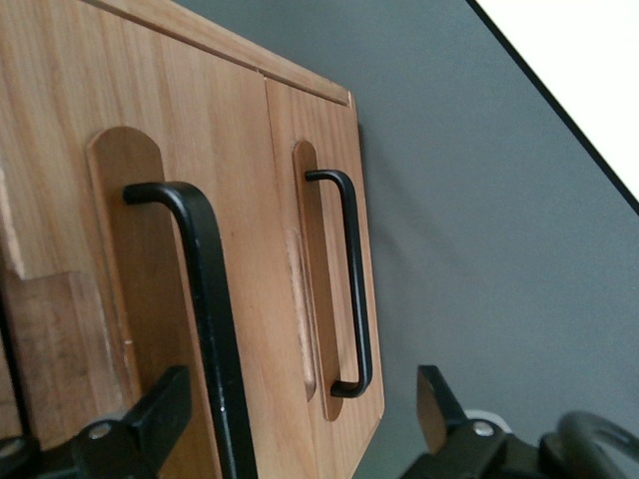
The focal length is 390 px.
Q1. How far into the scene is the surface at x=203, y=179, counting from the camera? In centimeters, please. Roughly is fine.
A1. 18 centimeters

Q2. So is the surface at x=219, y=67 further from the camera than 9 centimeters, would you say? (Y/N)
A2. Y

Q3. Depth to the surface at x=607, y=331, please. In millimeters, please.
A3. 326 millimeters

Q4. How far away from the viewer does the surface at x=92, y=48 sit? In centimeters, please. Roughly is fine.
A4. 13 centimeters

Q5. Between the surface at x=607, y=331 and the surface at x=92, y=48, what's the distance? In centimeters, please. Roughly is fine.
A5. 40 centimeters

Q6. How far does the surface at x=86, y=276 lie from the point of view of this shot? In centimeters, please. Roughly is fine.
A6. 13 centimeters

